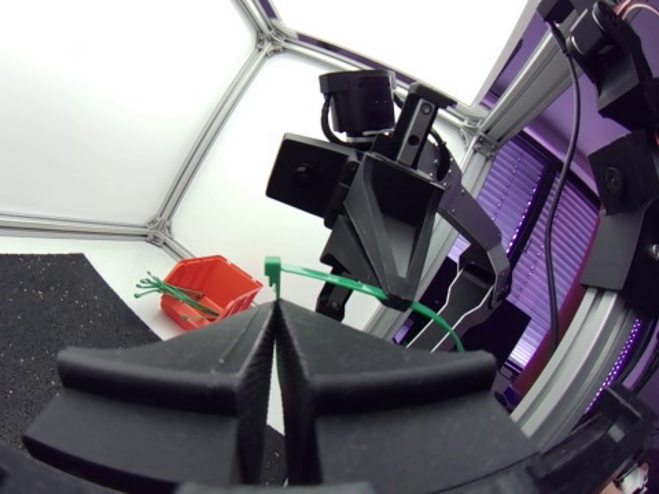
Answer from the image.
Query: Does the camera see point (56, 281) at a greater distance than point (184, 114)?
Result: no
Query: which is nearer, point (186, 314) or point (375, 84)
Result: point (375, 84)
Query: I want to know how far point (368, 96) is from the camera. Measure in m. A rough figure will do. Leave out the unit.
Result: 0.22
